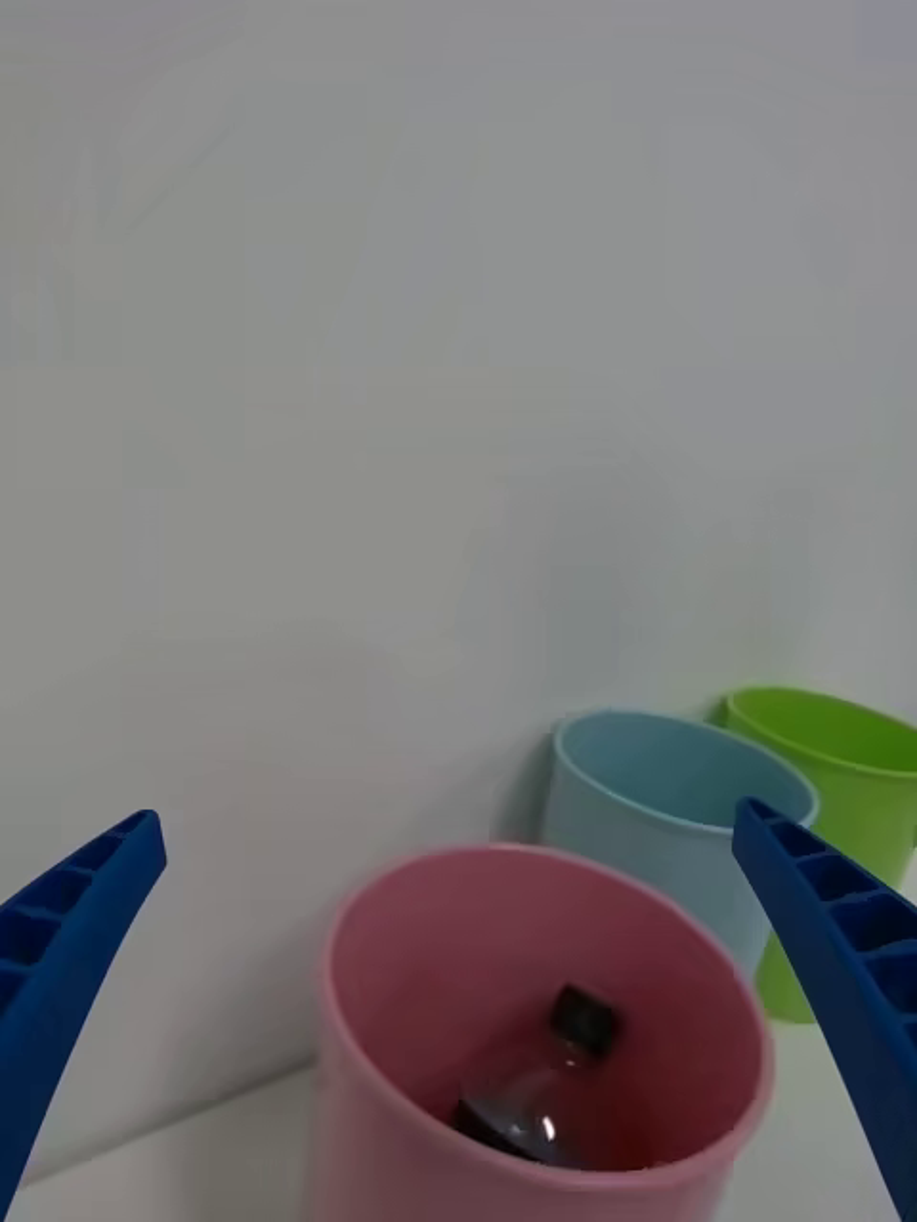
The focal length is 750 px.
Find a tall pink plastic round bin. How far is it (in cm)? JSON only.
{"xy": [421, 974], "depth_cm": 35.6}
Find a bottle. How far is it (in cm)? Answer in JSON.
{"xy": [535, 1096], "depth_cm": 35.9}
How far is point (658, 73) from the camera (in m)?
0.42
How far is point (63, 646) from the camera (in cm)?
32.8
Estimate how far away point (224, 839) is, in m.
0.40
